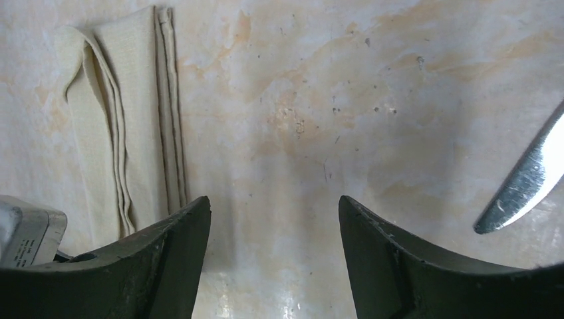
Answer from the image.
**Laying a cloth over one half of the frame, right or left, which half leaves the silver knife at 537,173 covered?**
Right.

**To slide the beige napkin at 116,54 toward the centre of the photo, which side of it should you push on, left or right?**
Left.

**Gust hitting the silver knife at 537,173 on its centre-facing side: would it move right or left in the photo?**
Right.

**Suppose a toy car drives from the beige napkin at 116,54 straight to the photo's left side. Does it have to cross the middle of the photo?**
No.

